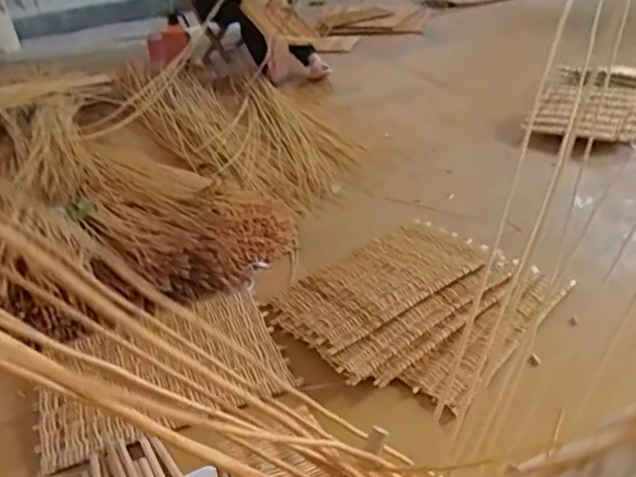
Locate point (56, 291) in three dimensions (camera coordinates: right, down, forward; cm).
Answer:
(-62.1, 12.5, 142.6)

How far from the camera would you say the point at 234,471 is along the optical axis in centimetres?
106.7

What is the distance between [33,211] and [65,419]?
0.631 metres

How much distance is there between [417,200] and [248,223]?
554mm

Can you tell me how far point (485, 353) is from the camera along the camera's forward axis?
1.279 metres

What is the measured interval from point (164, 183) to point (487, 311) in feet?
3.275

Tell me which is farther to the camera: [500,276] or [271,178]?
[271,178]

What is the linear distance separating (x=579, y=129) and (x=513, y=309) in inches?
36.84

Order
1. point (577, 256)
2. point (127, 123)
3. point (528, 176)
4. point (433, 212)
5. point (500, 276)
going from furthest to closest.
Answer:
point (127, 123)
point (528, 176)
point (433, 212)
point (577, 256)
point (500, 276)

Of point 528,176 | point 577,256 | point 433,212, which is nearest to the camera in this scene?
point 577,256

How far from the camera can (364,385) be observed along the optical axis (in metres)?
1.227

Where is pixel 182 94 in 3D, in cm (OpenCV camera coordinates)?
(-59.6, -63.1, 263.0)

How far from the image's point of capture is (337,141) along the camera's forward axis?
2.209 m

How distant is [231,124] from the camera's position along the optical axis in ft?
7.617

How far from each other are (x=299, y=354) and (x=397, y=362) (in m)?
0.220

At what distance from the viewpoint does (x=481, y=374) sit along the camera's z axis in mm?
1247

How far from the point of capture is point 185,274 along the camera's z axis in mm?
1488

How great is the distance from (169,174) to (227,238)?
46.2 centimetres

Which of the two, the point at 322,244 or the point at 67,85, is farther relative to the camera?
the point at 67,85

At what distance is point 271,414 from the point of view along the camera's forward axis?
1.216m

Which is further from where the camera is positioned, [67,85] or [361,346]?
[67,85]

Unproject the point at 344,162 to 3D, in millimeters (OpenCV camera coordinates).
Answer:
(93, -265, 2106)

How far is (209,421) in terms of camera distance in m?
1.180
